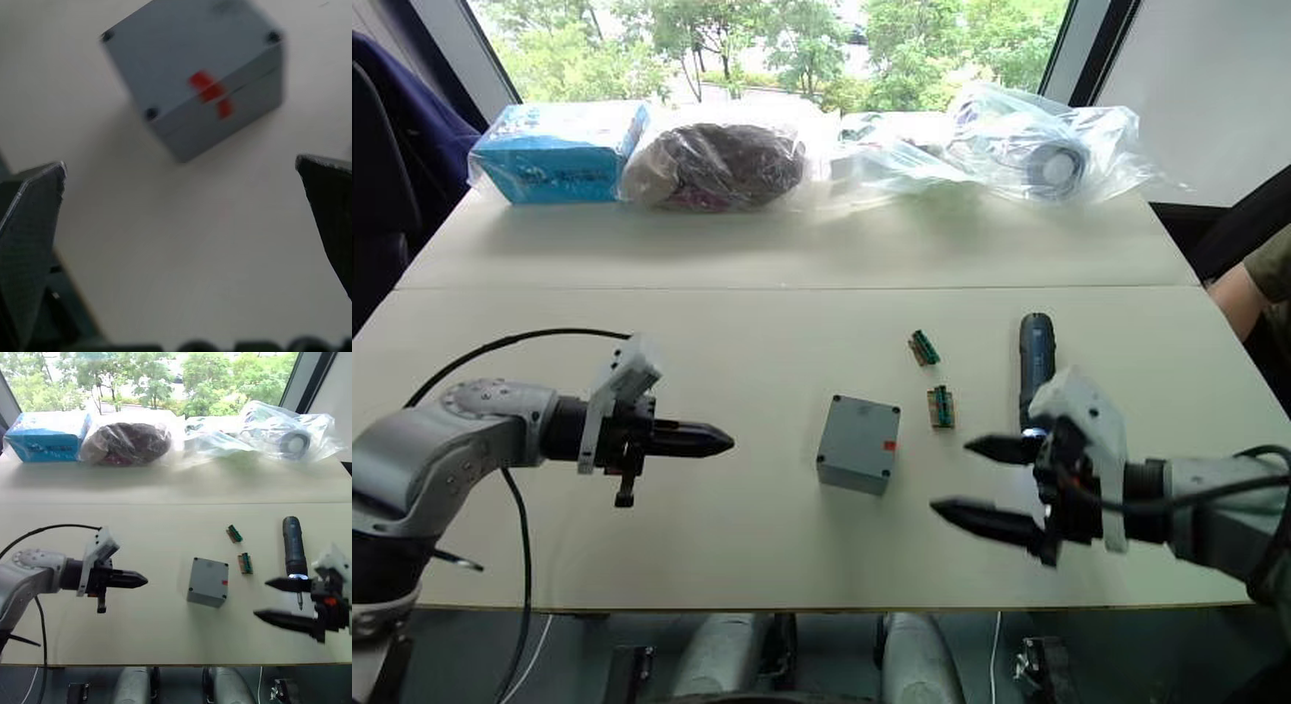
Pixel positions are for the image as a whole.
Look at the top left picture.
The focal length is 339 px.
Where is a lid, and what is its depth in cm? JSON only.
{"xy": [187, 29], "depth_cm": 17.2}
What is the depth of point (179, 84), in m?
0.160
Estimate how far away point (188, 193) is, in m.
0.198
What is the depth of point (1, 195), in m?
0.073
